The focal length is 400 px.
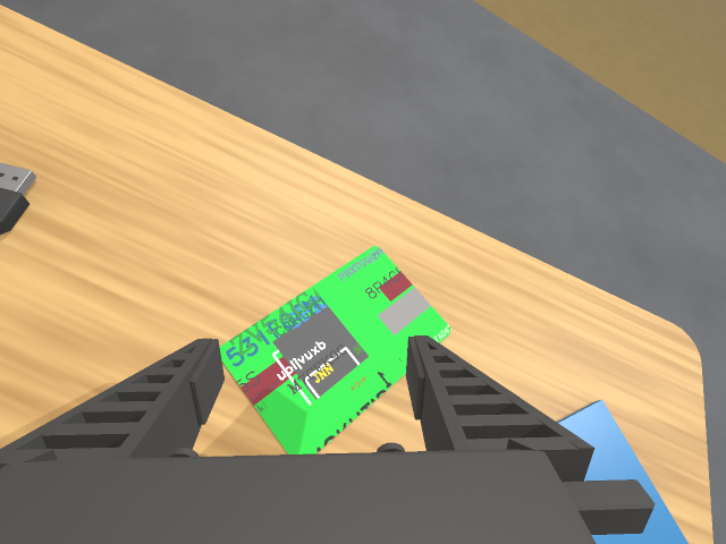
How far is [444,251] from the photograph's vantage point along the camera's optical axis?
7.80 inches

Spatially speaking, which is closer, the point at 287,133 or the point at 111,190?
the point at 111,190

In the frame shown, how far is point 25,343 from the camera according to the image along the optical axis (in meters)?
0.139

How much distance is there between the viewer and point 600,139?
0.887 ft

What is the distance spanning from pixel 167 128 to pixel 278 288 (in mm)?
101

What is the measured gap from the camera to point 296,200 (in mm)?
192

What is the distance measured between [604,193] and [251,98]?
218 mm

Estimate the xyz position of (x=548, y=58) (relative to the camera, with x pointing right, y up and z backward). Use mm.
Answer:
(142, 163, -302)

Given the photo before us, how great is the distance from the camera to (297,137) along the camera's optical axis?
21.0 centimetres

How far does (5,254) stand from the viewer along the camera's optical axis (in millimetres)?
151

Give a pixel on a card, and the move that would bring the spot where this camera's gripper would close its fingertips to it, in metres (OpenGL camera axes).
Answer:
[331,350], offset (0.002, -0.006, -0.042)

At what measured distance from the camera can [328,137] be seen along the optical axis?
0.215 meters

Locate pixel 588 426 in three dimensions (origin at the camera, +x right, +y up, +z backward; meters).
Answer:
(0.096, -0.066, -0.169)

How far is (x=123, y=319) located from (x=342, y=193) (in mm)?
111

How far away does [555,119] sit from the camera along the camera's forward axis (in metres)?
0.269

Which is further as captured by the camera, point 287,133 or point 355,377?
point 287,133

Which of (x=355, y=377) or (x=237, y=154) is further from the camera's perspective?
(x=237, y=154)

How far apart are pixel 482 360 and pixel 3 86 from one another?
0.253 metres
